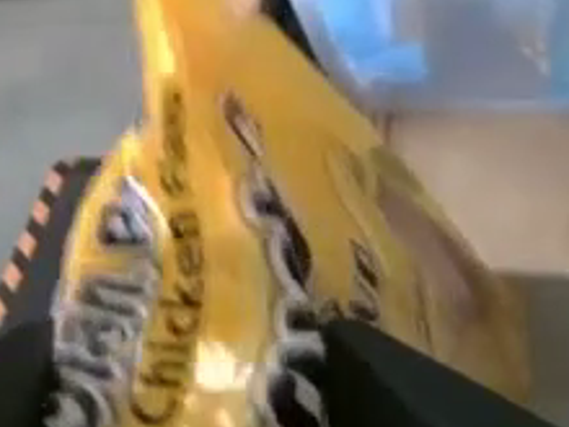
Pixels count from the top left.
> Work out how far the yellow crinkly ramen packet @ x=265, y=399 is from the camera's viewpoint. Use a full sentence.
The distance between the lens and the yellow crinkly ramen packet @ x=265, y=399 is 89 mm.
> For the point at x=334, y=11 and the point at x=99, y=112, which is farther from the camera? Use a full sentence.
As for the point at x=334, y=11 and the point at x=99, y=112, the farther away is the point at x=99, y=112.
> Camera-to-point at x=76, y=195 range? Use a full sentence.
The point at x=76, y=195 is at a depth of 1376 mm.
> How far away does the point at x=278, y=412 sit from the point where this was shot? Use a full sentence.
Along the camera's viewing axis, the point at x=278, y=412 is 90 mm out.
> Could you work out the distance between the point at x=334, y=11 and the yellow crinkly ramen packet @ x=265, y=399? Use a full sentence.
The point at x=334, y=11 and the yellow crinkly ramen packet @ x=265, y=399 sit about 176 mm from each other.
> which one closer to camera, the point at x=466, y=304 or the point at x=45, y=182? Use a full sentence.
The nearer to the camera, of the point at x=466, y=304 and the point at x=45, y=182, is the point at x=466, y=304.
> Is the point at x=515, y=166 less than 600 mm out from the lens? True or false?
true
